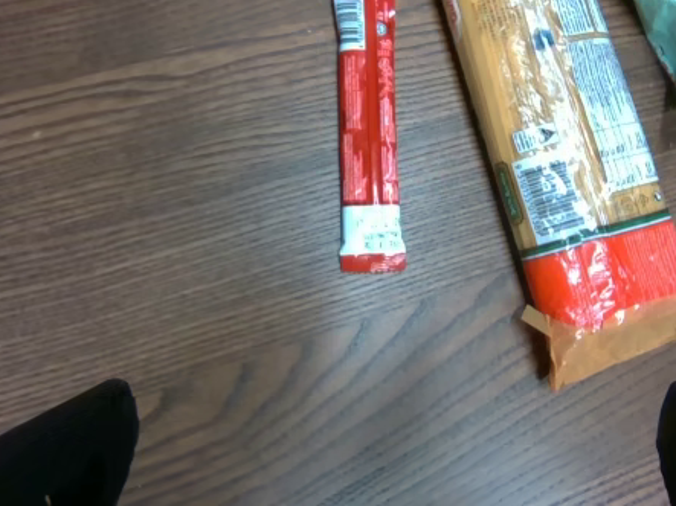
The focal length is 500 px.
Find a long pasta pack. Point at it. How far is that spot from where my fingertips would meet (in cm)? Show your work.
Where the fingertips would meet: pixel (385, 408), depth ≈ 9.5 cm
Long pasta pack: pixel (608, 275), depth ≈ 24.5 cm
Ahead = object depth − fingertip depth = 24.5 − 9.5 = 15.0 cm
Right of the fingertips ≈ 10.9 cm
Down from the fingertips ≈ -1.3 cm
Straight-line distance = √(ahead² + right² + down²) = √(15.0² + 10.9² + (-1.3)²) = 18.6 cm
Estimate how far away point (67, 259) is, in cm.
23.6
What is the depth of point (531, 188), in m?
0.250
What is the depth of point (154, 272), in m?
0.242
